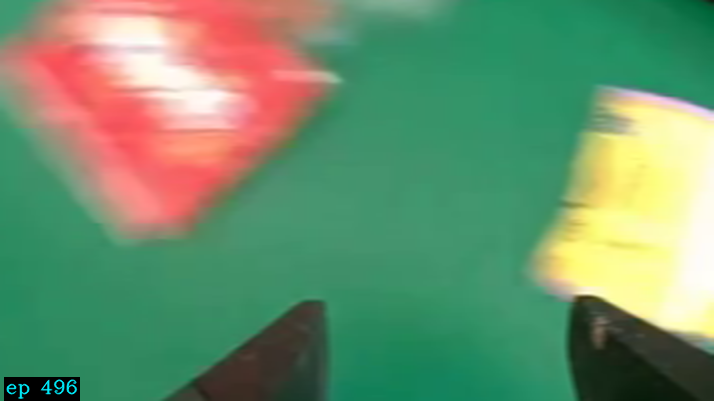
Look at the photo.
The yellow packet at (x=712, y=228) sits 0.134 m from the gripper's fingertips.
